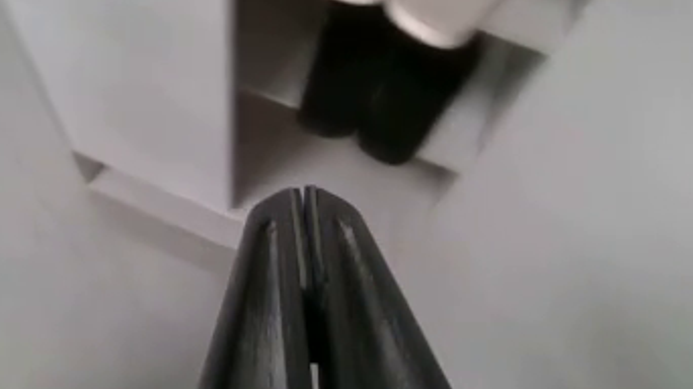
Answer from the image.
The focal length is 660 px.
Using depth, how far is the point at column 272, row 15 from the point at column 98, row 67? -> Roughly 294 millimeters.
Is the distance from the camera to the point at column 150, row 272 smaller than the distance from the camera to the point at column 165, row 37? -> No
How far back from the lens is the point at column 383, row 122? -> Estimated at 812 millimeters.
